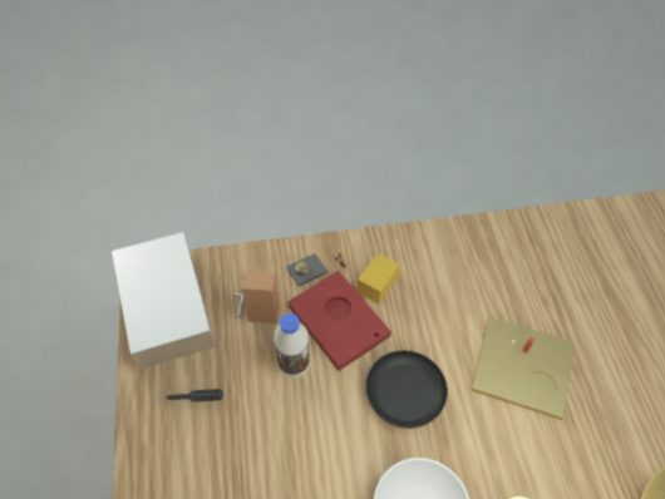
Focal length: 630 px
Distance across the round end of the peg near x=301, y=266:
0.9 inches
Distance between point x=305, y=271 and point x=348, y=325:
5.4 inches
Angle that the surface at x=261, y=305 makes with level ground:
90°
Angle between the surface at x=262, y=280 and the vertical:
90°
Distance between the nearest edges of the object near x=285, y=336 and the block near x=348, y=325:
1.1 inches
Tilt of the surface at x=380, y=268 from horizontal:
0°
